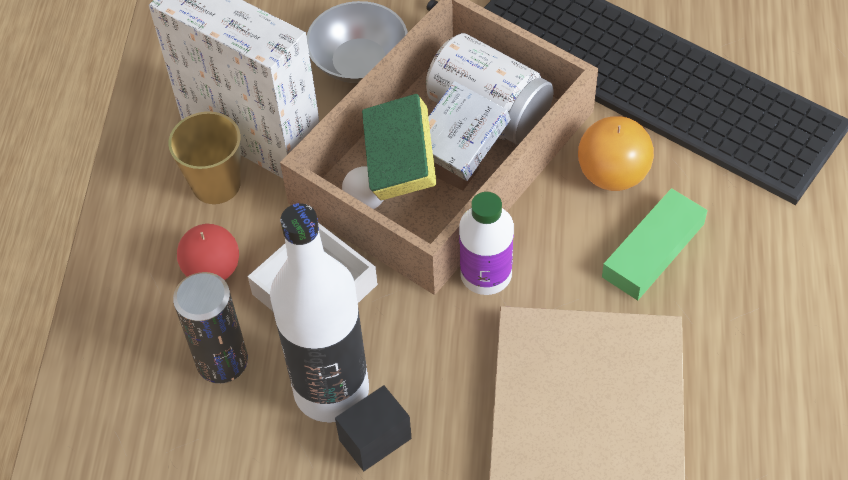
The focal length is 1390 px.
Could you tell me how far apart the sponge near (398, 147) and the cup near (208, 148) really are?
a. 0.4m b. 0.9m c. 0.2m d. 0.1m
c
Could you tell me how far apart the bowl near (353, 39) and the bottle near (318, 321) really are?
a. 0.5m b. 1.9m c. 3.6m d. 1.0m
a
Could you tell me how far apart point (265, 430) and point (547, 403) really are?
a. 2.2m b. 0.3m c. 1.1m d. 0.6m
b
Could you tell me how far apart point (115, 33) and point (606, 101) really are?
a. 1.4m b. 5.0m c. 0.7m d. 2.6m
a
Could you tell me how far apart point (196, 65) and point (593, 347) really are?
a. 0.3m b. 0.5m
b
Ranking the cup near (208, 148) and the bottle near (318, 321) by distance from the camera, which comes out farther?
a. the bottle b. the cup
b
